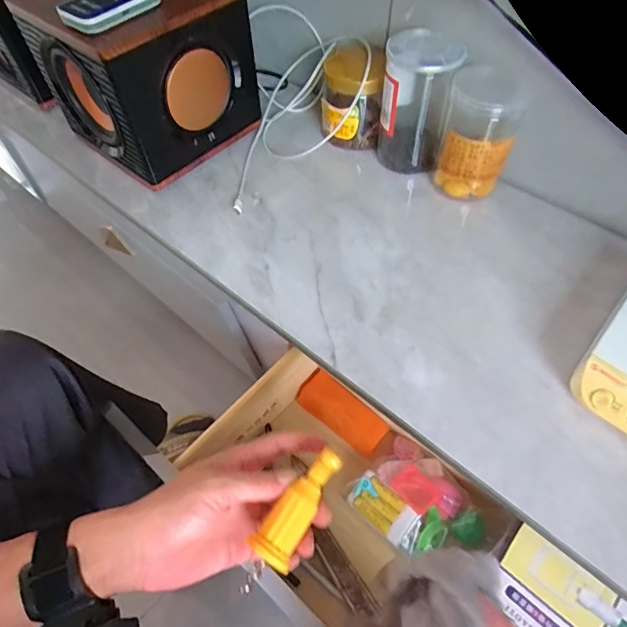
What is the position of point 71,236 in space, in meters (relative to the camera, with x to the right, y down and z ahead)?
(-0.586, -0.187, 1.106)

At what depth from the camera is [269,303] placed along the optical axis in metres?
0.502

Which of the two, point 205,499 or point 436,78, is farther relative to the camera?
point 436,78

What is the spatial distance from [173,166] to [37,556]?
0.455 m

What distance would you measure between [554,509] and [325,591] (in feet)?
0.854

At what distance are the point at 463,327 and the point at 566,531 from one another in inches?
7.90

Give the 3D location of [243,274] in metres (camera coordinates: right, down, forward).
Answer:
(-0.079, -0.045, 0.521)

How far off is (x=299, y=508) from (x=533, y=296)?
34.3 centimetres

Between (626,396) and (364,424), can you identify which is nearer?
(626,396)

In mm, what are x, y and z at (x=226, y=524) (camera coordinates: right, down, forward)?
(-67, 162, 351)

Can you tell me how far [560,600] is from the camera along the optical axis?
0.423 metres

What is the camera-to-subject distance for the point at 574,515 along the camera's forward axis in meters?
0.371

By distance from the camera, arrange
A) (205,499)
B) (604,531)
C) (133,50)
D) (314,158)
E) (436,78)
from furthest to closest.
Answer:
(314,158)
(436,78)
(133,50)
(604,531)
(205,499)

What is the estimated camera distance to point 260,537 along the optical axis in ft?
1.060

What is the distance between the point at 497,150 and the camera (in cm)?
51.6

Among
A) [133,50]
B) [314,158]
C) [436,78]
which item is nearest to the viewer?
[133,50]

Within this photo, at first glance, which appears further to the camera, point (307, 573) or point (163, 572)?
point (307, 573)

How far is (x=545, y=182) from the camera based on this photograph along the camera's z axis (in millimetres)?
575

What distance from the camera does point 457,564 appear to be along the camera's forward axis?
28.4 centimetres

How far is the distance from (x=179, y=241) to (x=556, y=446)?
446 millimetres

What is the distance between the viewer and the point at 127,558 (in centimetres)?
30.7

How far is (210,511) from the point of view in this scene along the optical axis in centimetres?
31.9

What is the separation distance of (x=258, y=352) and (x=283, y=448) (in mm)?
323
